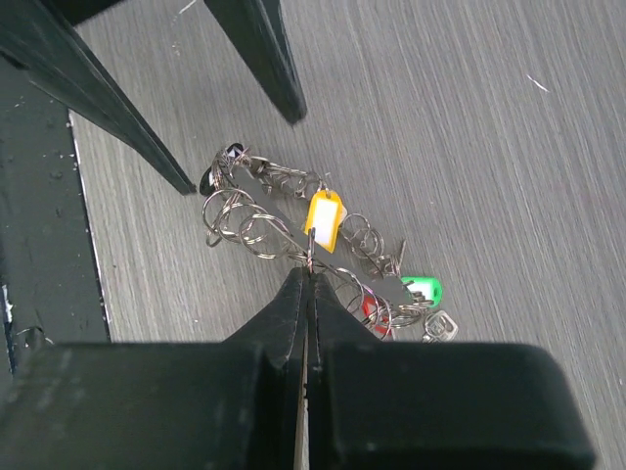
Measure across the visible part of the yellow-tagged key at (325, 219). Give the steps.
Physical size: about 2.2 cm
Endpoints: (308, 216), (340, 223)
Size in pixels = sqrt((340 - 308)^2 + (223 - 216)^2) = 33 px
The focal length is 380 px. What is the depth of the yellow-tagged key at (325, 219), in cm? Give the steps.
Depth = focal length * physical size / size in pixels = 380 * 2.2 / 33 = 25.3 cm
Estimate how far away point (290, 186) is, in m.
0.28
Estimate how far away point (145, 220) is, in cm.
26.9
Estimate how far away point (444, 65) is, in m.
0.31
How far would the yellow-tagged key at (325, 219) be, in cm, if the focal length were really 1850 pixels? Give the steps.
Depth = focal length * physical size / size in pixels = 1850 * 2.2 / 33 = 123.3 cm
